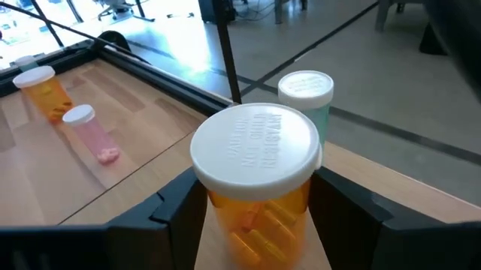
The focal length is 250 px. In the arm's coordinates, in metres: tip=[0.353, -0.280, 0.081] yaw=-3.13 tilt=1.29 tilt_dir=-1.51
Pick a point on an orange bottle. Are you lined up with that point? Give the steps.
Orange bottle: pixel (255, 180)
Spot straight below the gripper: (263, 176)
Gap right in the image ≈ -0.002 m
Gap up in the image ≈ -0.028 m
Image right, in the arm's axes = (cos(yaw), sin(yaw)) = (cos(-3.13), sin(-3.13)) = (-1.000, -0.012)
Image up, in the arm's axes = (-sin(yaw), cos(yaw)) = (0.012, -1.000)
Move = gap right * image right + gap up * image up = -0.002 * (-1.000, -0.012) + (-0.028) * (0.012, -1.000) = (0.002, 0.028) m
Target = tip + move = (0.353, -0.280) + (0.002, 0.028) = (0.355, -0.252) m
Distance to move = sqrt(0.002^2 + 0.028^2) = 0.028 m
Lined up (within 0.02 m)? 0.028 >= 0.02, so no
